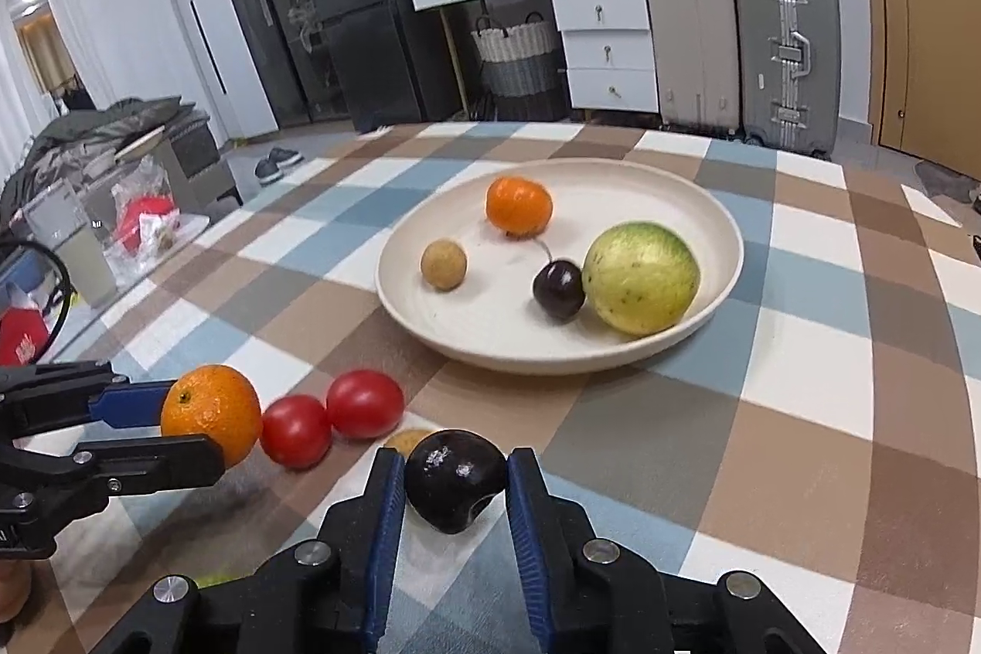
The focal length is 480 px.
Question: The yellow-green fruit at pixel [638, 275], the red tomato at pixel [363, 400]: which is bigger in real life?
Answer: the yellow-green fruit

Question: To bring the dark cherry-like fruit at pixel [556, 285] to the red tomato at pixel [363, 400], is the motion to the right or to the left in the image?
Answer: left

Question: left or right: which way does the yellow-green fruit at pixel [638, 275] go to reach the red tomato at pixel [363, 400]?
Answer: left

Question: Toward the red tomato at pixel [363, 400], does the dark cherry-like fruit at pixel [556, 285] need to move up or down in the image?
Answer: down

Question: Relative to the photo, should the yellow-green fruit at pixel [638, 275] be pushed down or up so it arrives at the red tomato at pixel [363, 400]?
Answer: down

